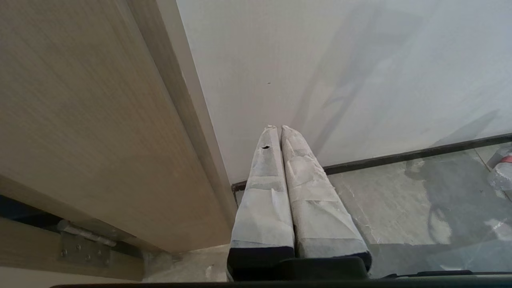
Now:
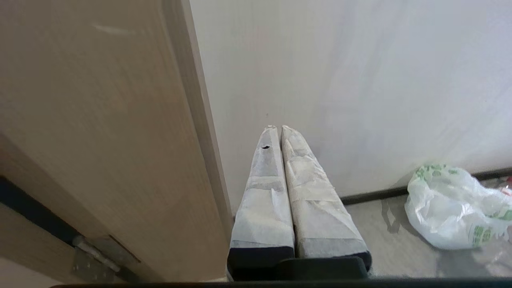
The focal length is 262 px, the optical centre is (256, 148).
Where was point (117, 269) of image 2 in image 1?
[113, 243]
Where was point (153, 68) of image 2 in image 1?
[105, 41]
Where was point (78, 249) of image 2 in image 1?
[65, 233]
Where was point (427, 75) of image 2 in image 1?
[465, 30]
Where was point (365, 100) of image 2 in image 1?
[386, 61]
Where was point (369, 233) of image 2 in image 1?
[373, 198]
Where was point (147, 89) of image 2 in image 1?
[102, 69]
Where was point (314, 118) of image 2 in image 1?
[324, 83]
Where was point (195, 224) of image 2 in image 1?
[190, 205]
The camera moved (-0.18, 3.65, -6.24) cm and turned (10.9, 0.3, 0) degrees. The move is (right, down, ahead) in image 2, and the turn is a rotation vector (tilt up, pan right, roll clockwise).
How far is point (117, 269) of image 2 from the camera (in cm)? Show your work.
In image 1: (113, 243)
Lens distortion: small
With the camera's turn undone = (113, 243) rotated by (-10.9, -0.3, 0) degrees = (98, 305)
Parallax in y = 305 − 269 = 36 px
Pixels from centre = 305 − 148 = 157 px
Depth = (focal length × move down − pixels from centre × move ahead) / parallax = (262 × 3.65 − 157 × (-6.24)) / 36 = (956.3 − (-979.68)) / 36 = 1935.98 / 36 = 53.8 cm
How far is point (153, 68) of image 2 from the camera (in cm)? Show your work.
In image 1: (105, 41)
Lens distortion: small
With the camera's turn undone = (105, 41) rotated by (-10.9, -0.3, 0) degrees = (112, 95)
Parallax in x = 112 − 153 = -41 px
Pixels from centre = 112 − 256 = -144 px
Depth = (focal length × move right − pixels from centre × move ahead) / parallax = (262 × (-0.18) − (-144) × (-6.24)) / (-41) = (-47.16 − 898.56) / (-41) = -945.72 / (-41) = 23.1 cm
